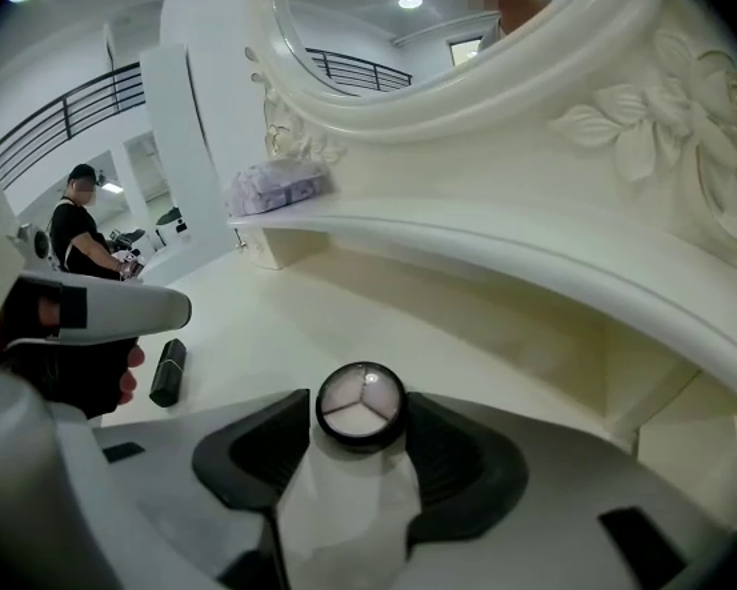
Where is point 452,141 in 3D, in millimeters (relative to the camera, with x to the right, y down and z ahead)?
(71, -128, 138)

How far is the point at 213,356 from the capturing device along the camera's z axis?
0.158 metres

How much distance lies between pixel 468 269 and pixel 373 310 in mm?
103

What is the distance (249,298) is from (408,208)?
0.728 ft

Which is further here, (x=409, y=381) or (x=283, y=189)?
(x=283, y=189)

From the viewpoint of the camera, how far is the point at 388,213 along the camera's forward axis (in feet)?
0.360

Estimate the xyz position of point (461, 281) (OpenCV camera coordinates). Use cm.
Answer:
(9.5, -1.3, 19.4)

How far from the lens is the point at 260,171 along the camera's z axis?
0.205m

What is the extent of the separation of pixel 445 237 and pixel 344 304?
13.6 cm

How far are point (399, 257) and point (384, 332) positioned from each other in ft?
0.397

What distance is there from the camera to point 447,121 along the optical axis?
0.124m

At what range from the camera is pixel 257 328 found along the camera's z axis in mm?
186

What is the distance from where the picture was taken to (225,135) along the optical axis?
490mm

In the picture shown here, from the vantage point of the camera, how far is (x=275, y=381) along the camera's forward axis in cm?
13.2

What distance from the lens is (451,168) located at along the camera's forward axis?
0.502ft

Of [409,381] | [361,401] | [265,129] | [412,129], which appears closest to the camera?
[361,401]

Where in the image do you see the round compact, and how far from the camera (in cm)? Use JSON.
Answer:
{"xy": [360, 402], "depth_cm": 9.4}

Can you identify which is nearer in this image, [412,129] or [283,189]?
[412,129]
